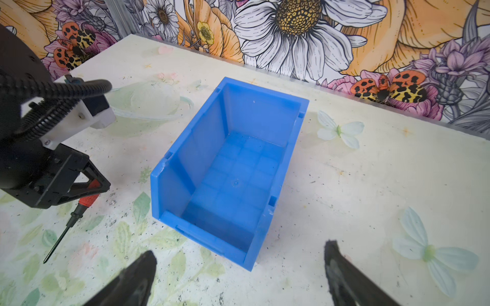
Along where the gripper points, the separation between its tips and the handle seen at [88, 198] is 0.152 m.
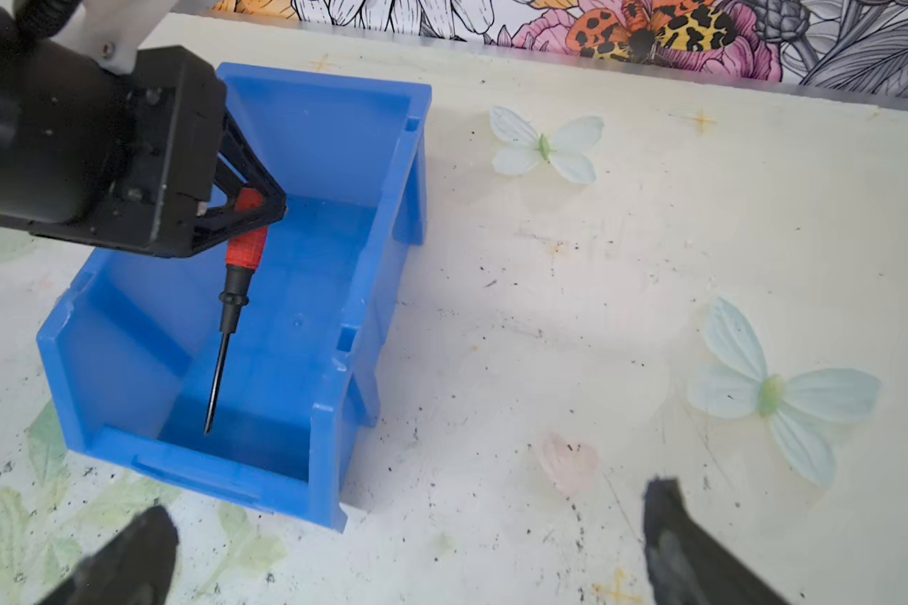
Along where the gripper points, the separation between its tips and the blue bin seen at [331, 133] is 0.283 m.
